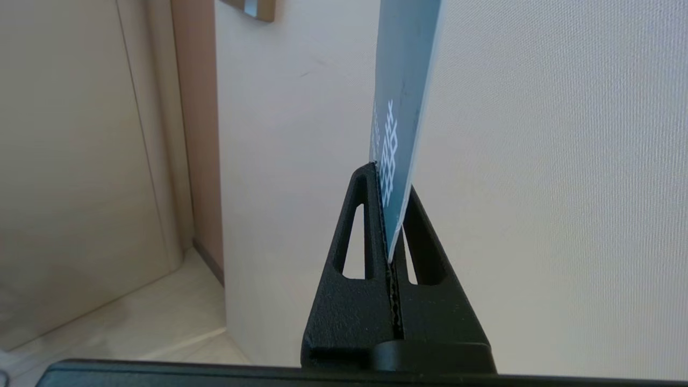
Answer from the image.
### which one closer to camera, the spot at pixel (645,107) or the spot at pixel (552,102)? Answer in JSON.
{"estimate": "spot at pixel (645,107)"}

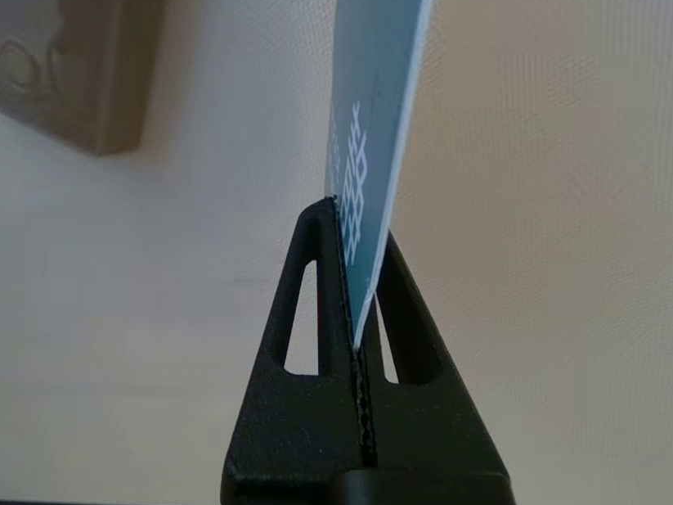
### which one closer to camera, the spot at pixel (140,259) or the spot at pixel (38,349)? Answer in JSON.
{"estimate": "spot at pixel (140,259)"}

